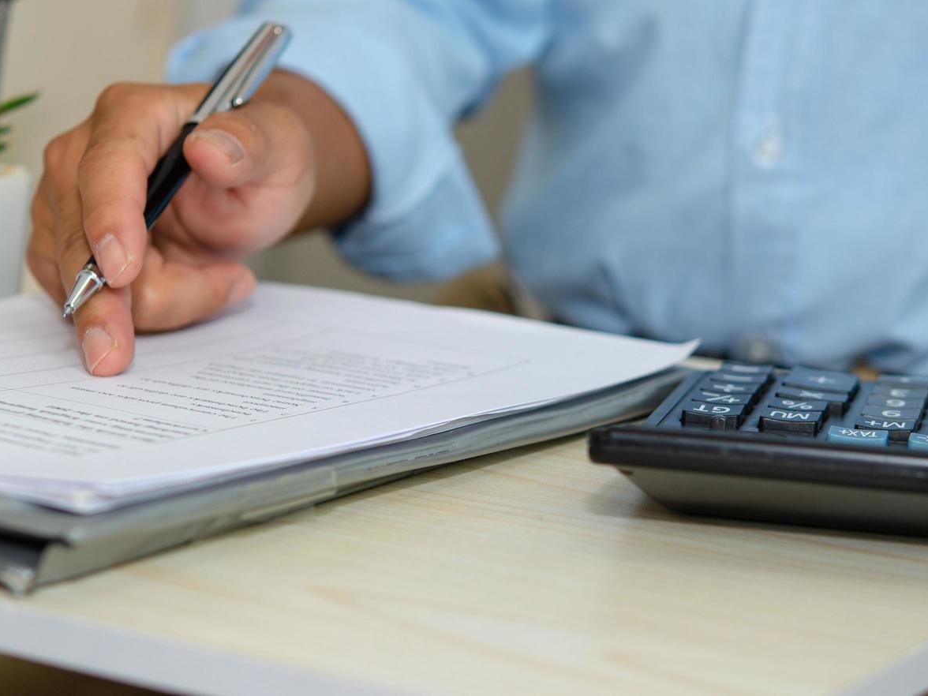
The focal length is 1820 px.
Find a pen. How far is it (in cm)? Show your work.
Location: (174, 158)
Edge pixels: (64, 316), (281, 24)
Span in the image = sqrt((281 - 64)**2 + (316 - 24)**2) = 364 px
Real span ~ 12.5 cm
Depth = focal length * real span / span in the image = 1820 * 12.5 / 364 = 62.5 cm
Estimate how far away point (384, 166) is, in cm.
81.3
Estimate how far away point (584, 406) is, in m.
0.546
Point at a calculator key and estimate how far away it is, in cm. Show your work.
Location: (821, 379)
Edge pixels: (783, 377), (858, 384)
Span in the image = sqrt((858 - 783)**2 + (384 - 377)**2) = 75 px
Real span ~ 2.3 cm
Depth = focal length * real span / span in the image = 1820 * 2.3 / 75 = 55.8 cm
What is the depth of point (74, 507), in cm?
43.0
